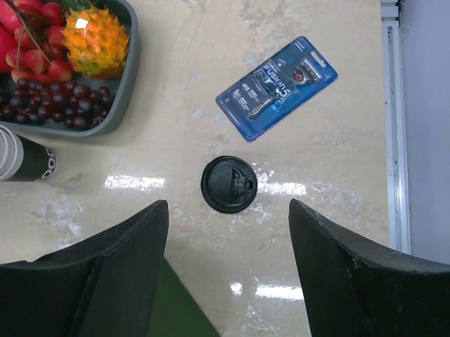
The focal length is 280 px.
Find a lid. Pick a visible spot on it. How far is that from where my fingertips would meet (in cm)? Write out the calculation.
Where the fingertips would meet: at (227, 206), depth ≈ 14.9 cm
Lid: at (228, 178), depth ≈ 44.9 cm
Ahead = object depth - fingertip depth = 44.9 - 14.9 = 30.0 cm
Right of the fingertips ≈ -0.1 cm
Down from the fingertips ≈ -0.8 cm
Distance = √(ahead² + right² + down²) = √(30.0² + (-0.1)² + (-0.8)²) = 30.0 cm
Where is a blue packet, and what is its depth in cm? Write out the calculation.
Position in the image: (264, 96)
Opposite edges: (231, 121), (320, 55)
Apparent span = √((320 - 231)² + (121 - 55)²) = 111 px
True span ≈ 19.7 cm
Depth = focal length × true span / apparent span = 280 × 19.7 / 111 = 49.7 cm
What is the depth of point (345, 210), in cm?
45.2
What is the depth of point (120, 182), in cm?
48.9
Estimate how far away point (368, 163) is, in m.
0.459
